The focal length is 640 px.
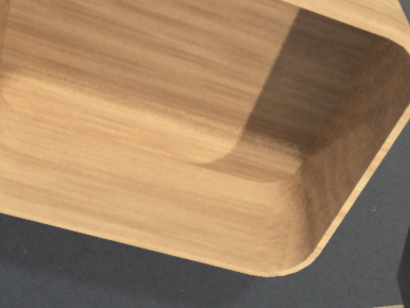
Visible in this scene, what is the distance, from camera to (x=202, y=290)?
32.3 centimetres

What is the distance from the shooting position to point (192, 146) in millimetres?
263

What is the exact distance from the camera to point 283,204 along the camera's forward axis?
0.260 metres

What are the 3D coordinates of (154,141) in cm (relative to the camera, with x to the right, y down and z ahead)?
(-2.0, -0.5, 26.2)

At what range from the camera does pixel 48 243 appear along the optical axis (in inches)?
12.03

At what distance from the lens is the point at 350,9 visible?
0.172 m

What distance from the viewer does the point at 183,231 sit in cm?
23.7

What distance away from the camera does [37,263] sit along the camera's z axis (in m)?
0.315

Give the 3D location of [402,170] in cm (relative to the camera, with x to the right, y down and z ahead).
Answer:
(8.5, 0.7, 27.0)

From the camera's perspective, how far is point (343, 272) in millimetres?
311

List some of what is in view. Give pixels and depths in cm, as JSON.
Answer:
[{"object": "bin", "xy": [173, 72], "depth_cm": 24.1}]
